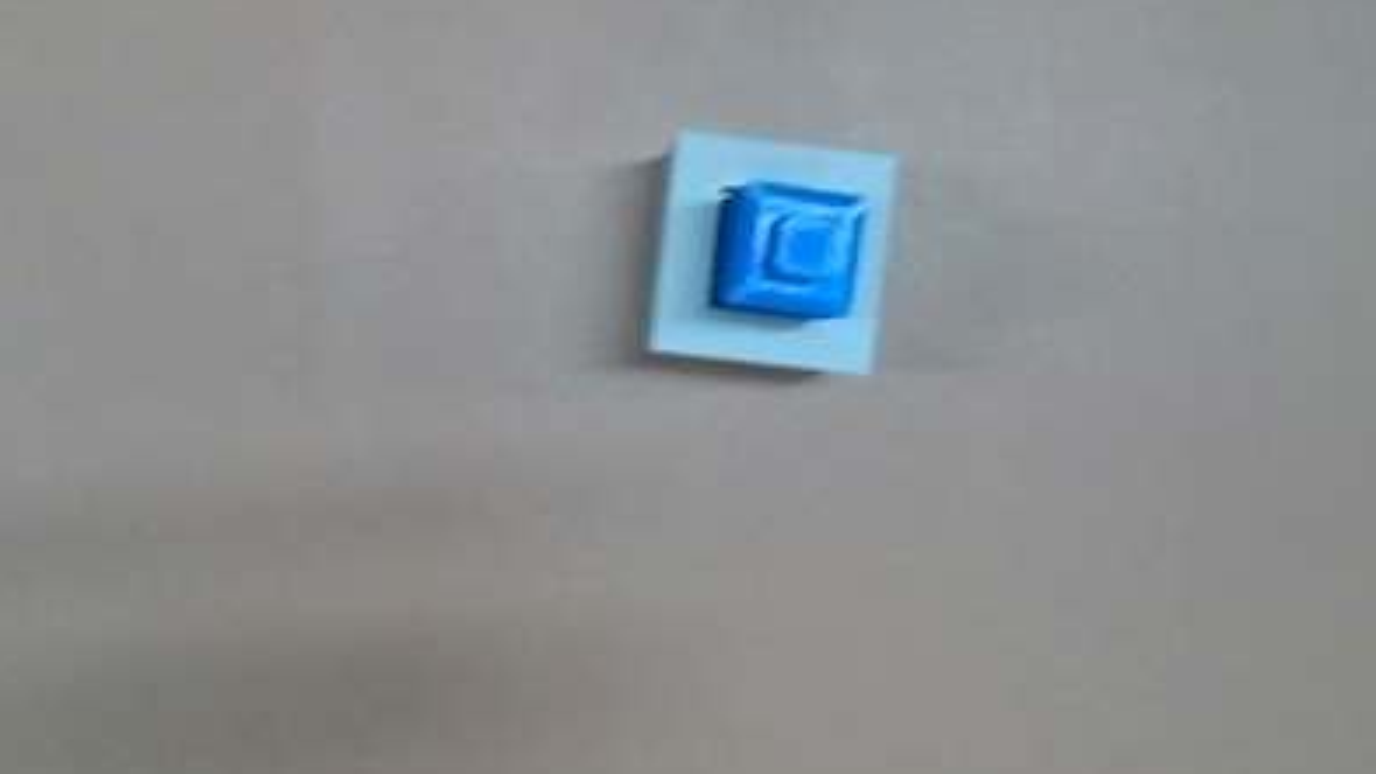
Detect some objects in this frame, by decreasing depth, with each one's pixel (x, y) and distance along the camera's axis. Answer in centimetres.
- light blue square block: [705, 169]; 55.8 cm
- blue plastic cube: [786, 250]; 54.0 cm

